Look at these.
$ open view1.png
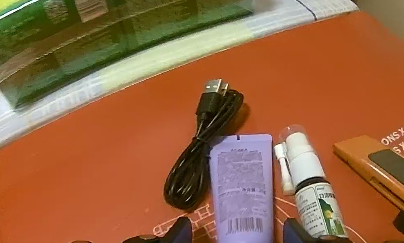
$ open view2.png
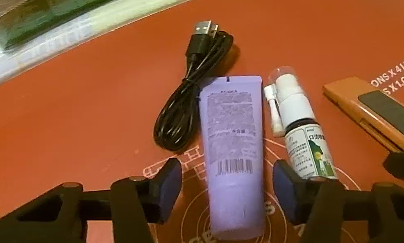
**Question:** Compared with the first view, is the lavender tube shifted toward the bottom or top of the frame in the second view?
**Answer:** top

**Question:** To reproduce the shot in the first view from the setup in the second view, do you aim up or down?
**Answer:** up

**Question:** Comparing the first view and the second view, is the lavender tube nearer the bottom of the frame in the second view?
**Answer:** no

